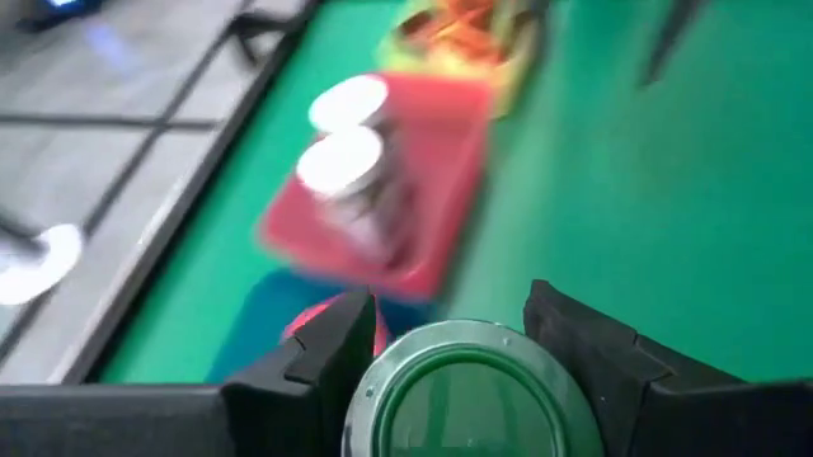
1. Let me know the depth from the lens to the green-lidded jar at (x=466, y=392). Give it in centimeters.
roughly 7.3 centimeters
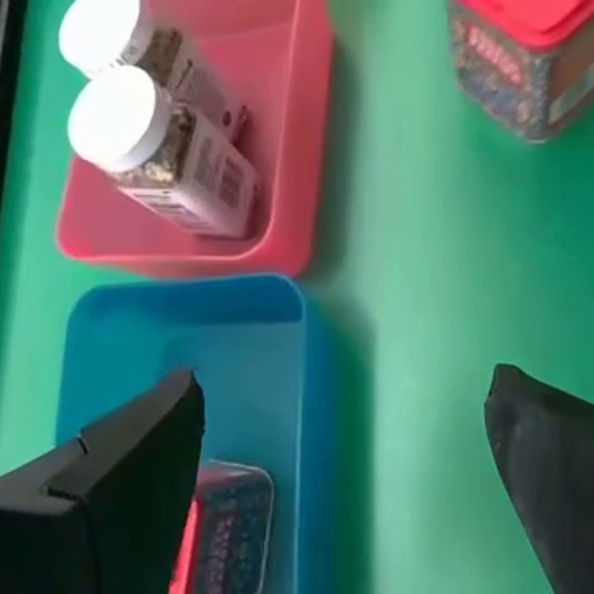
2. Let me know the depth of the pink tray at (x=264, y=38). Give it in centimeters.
roughly 35.4 centimeters
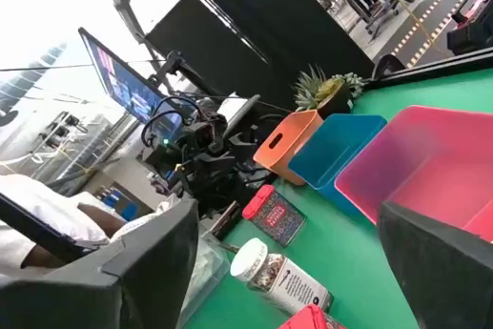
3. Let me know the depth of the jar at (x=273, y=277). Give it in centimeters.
roughly 30.5 centimeters
